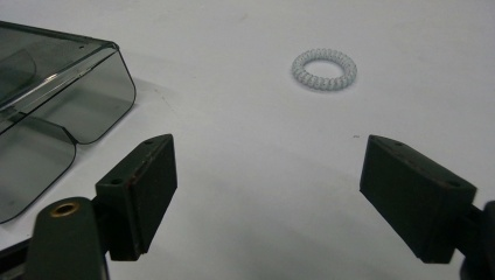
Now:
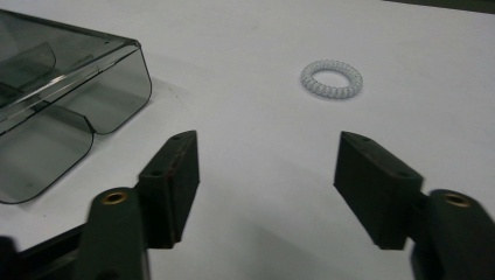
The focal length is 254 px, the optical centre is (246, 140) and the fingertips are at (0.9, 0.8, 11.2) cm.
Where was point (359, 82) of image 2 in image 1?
[353, 71]
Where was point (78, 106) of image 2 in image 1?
[60, 115]
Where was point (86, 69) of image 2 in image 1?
[64, 75]
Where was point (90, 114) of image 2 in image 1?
[71, 124]
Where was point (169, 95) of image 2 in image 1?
[155, 96]
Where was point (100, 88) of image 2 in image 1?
[82, 93]
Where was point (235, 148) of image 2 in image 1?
[224, 150]
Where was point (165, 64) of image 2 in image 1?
[150, 64]
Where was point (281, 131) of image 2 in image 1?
[273, 128]
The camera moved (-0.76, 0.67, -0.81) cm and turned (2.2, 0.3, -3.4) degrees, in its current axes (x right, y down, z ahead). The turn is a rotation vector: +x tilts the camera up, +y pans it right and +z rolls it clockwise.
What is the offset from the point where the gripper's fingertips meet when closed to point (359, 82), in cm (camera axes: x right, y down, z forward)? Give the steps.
In image 1: (353, 71)
Lens distortion: small
With the camera's turn undone = (353, 71) rotated by (-2.2, -0.3, 3.4) degrees = (354, 88)
Parallax in y = 88 - 82 = 6 px, too small to triangulate
Estimated depth ≈ 22.2 cm
Right of the camera = (x - centre x) × depth / focal length = (359 - 246) × 22.2 / 254 = 9.9 cm
Down from the camera = (y - centre y) × depth / focal length = (82 - 140) × 22.2 / 254 = -5.1 cm
Offset = (right, down, depth) - fingertips = (9.9, -5.1, 22.2) - (0.9, 0.8, 11.2) = (9.0, -5.9, 11.0) cm
Between the fingers? no
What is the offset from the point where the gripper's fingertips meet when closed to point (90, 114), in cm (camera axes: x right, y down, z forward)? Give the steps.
In image 1: (71, 124)
Lens distortion: small
With the camera's turn undone = (71, 124) rotated by (-2.2, -0.3, 3.4) degrees = (70, 123)
Parallax in x = 70 - 90 = -20 px
Pixels from centre = 70 - 246 = -176 px
Depth = (focal length × move right - pixels from centre × move ahead) / parallax = (254 × (-0.76) - (-176) × (-0.81)) / (-20) = (-193.04 - 142.56) / (-20) = -335.6 / (-20) = 16.8 cm
Right of the camera = (x - centre x) × depth / focal length = (90 - 246) × 16.8 / 254 = -10.3 cm
Down from the camera = (y - centre y) × depth / focal length = (114 - 140) × 16.8 / 254 = -1.7 cm
Offset = (right, down, depth) - fingertips = (-10.3, -1.7, 16.8) - (0.9, 0.8, 11.2) = (-11.2, -2.5, 5.6) cm
Between the fingers? no
